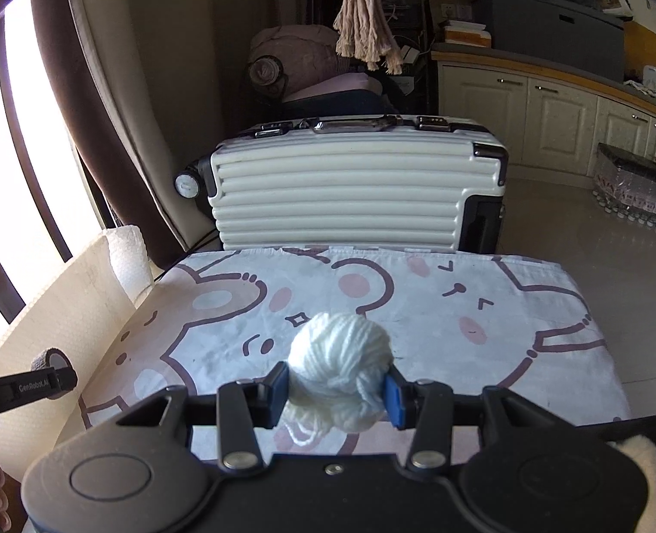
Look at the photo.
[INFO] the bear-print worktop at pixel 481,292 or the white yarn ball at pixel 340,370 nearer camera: the white yarn ball
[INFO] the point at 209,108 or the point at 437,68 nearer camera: the point at 209,108
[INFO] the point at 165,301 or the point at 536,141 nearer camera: the point at 165,301
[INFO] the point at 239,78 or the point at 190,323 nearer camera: the point at 190,323
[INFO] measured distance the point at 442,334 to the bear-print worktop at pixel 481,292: 10 centimeters
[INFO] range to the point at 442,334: 37 centimeters
